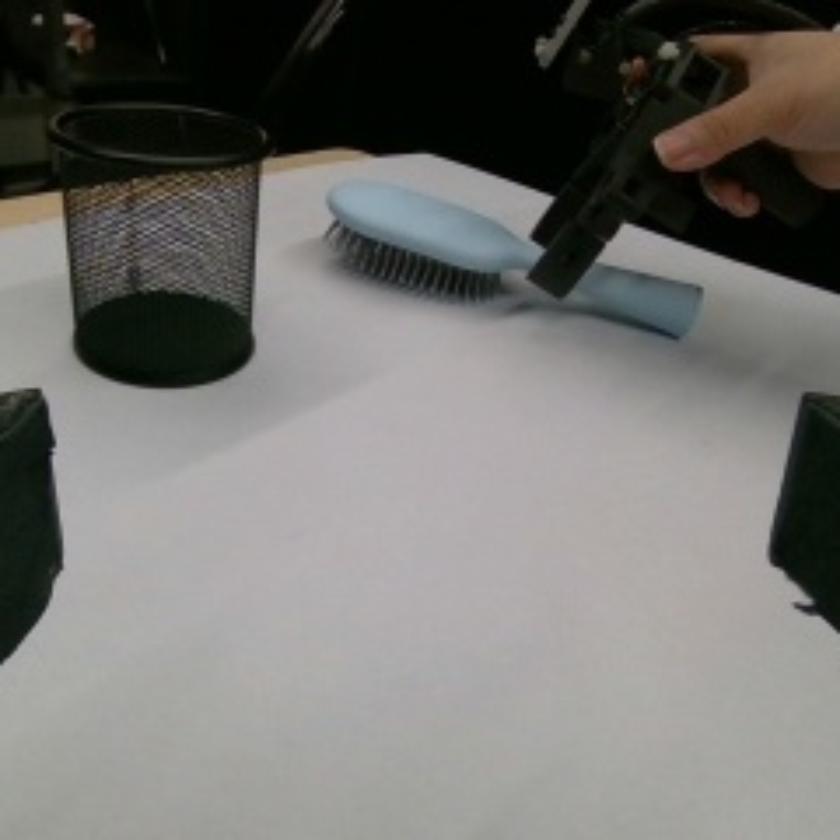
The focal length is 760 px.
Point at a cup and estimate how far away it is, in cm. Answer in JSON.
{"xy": [159, 166], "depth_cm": 27.5}
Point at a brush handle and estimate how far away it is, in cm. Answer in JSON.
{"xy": [642, 299], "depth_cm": 44.0}
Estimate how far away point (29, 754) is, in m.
0.187
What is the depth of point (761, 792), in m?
0.205
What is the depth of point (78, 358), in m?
0.341
